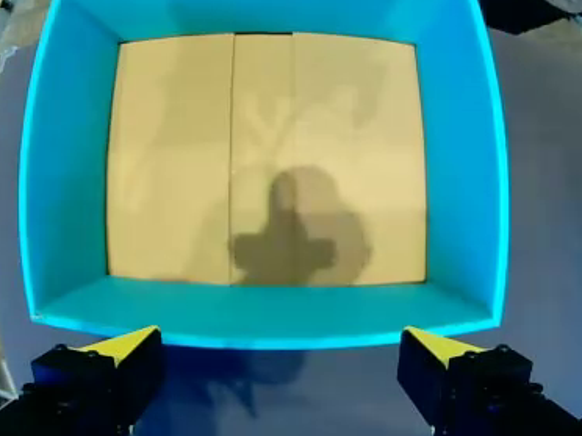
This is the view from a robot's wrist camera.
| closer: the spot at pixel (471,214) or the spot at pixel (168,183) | the spot at pixel (471,214) |
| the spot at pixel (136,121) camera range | 32.9 centimeters |
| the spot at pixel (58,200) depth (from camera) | 24.3 centimeters |
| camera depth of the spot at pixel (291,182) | 33.9 centimeters |
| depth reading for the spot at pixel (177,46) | 32.7 centimeters |
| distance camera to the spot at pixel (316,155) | 33.9 centimeters |
